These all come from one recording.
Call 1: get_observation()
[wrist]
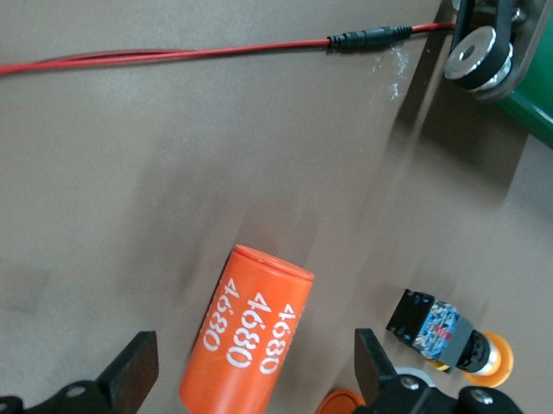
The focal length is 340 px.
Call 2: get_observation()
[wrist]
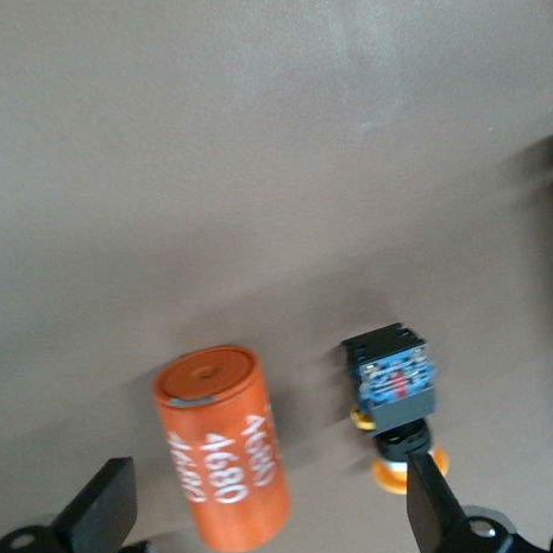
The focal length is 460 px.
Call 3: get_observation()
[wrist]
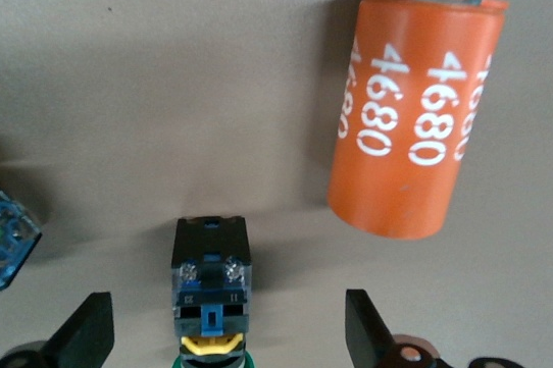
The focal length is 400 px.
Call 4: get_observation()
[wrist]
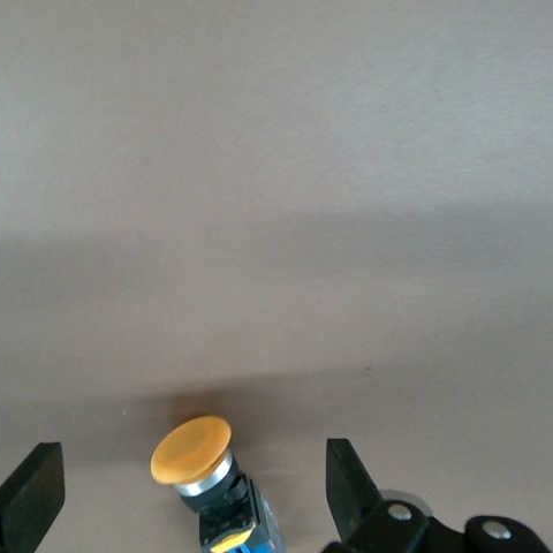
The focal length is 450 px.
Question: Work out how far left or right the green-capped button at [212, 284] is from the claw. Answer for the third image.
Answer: Left 6 millimetres

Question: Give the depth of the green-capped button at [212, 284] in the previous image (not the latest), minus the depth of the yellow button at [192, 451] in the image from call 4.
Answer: -48 millimetres

